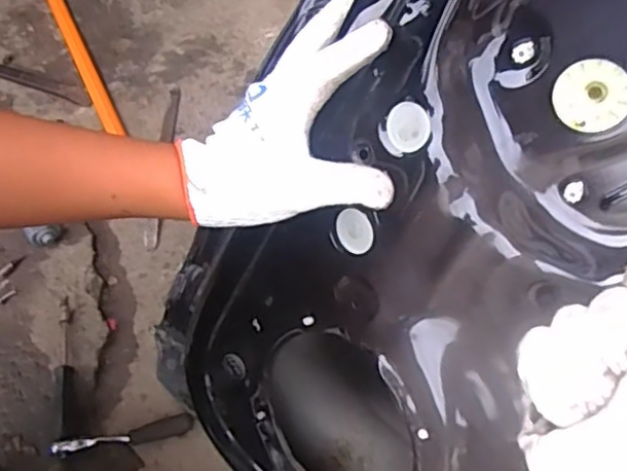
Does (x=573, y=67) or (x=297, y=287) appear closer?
(x=573, y=67)

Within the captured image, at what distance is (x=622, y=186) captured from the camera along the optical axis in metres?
0.388

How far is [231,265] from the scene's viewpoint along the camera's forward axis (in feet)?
1.712

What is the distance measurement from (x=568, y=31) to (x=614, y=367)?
0.602ft

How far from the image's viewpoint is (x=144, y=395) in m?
0.742

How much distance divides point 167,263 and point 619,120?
58.4 cm

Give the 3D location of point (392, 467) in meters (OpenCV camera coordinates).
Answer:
(0.070, 0.209, 0.605)

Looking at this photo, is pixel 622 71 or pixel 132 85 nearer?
pixel 622 71

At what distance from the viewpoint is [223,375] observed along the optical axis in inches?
21.44

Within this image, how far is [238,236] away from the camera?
512 millimetres

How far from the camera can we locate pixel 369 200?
0.412 metres

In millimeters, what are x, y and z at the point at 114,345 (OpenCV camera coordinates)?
(-237, 129, 766)

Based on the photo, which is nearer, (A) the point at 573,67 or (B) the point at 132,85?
(A) the point at 573,67

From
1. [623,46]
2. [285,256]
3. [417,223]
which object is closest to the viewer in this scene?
[623,46]

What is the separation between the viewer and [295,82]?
16.26 inches

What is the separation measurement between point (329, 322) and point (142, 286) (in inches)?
16.04

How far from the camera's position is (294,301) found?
1.620 ft

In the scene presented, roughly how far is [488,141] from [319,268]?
151mm

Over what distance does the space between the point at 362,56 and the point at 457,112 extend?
6.7 cm

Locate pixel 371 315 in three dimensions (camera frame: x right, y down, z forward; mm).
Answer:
(39, 54, 450)

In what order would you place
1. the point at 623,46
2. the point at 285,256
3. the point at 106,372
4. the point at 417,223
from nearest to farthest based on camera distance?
the point at 623,46, the point at 417,223, the point at 285,256, the point at 106,372

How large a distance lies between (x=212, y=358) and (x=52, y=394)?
286 mm

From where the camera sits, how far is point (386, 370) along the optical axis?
1.458 ft
